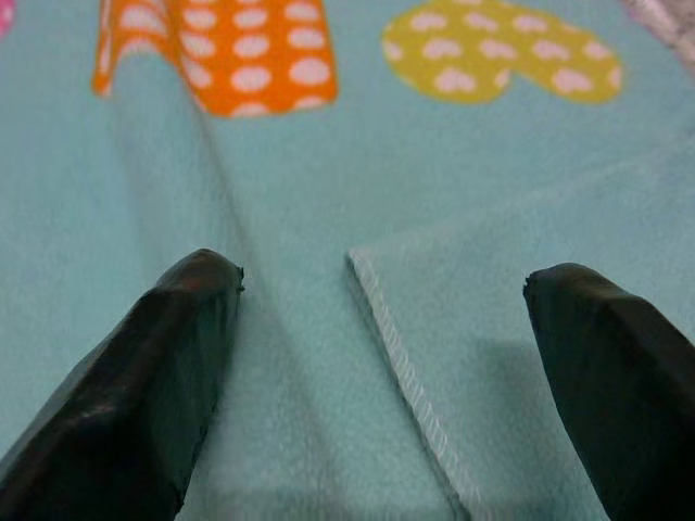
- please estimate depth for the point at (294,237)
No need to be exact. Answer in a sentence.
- The camera is separated from the point at (294,237) by 138 millimetres.
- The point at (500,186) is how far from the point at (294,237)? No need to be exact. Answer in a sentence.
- Taking depth into account, the point at (294,237) and the point at (500,186) are 79 millimetres apart.
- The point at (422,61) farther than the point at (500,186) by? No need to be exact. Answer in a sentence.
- With the point at (500,186) set to zero depth, the point at (422,61) sits at 48 millimetres.
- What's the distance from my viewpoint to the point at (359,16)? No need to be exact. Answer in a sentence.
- The photo places the point at (359,16) at a depth of 229 millimetres.
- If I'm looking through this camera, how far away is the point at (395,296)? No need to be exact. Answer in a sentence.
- The point at (395,296) sits 128 millimetres from the camera.
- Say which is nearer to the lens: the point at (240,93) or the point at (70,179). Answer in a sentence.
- When the point at (240,93) and the point at (70,179) are compared by distance to the camera, the closer is the point at (70,179).
